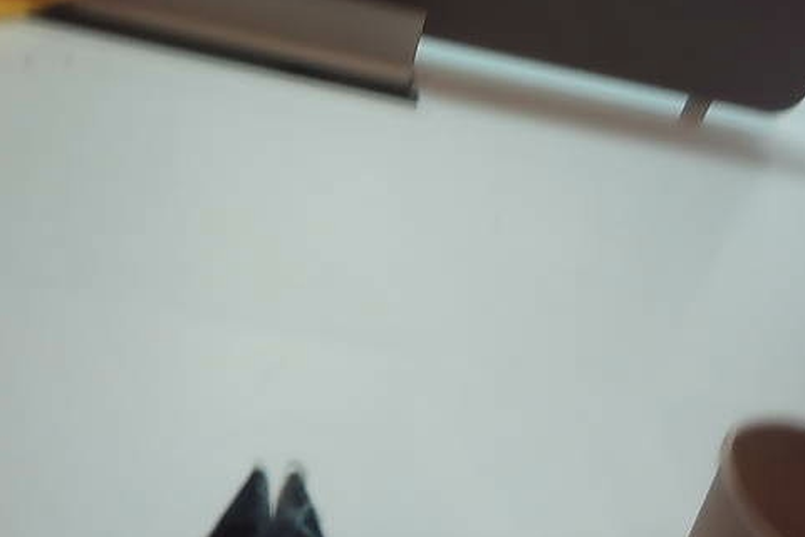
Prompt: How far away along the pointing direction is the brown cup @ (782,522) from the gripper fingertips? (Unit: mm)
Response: About 108 mm

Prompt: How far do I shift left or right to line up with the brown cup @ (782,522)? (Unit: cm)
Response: 15.4 cm to the right

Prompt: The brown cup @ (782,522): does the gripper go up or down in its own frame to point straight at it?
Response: Down

